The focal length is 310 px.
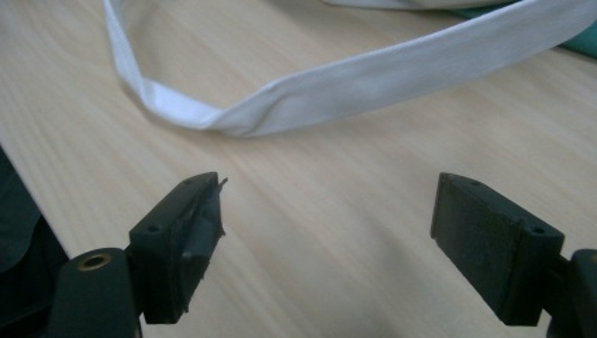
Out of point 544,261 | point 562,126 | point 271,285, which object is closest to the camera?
point 544,261

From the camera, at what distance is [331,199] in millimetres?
133

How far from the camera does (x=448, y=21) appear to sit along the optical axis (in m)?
0.185

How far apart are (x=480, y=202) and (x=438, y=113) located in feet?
0.292

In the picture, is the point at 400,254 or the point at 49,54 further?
the point at 49,54

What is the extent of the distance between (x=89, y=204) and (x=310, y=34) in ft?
0.471

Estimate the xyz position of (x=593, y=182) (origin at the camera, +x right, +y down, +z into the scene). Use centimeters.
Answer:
(13.4, 0.6, 13.8)

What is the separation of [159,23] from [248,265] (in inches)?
6.03

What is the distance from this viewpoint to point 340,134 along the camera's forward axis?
0.484ft

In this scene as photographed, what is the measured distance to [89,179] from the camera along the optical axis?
137mm

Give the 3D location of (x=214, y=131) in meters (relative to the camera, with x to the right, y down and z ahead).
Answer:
(-0.040, -0.018, 0.148)

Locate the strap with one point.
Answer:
(310,90)

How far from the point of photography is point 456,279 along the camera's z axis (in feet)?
0.389

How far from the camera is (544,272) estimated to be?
6.3 cm

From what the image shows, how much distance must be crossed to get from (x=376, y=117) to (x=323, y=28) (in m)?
0.068

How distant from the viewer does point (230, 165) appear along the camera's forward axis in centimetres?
14.0

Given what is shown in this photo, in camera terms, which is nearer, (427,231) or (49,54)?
(427,231)

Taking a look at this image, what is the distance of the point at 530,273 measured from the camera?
0.064 m
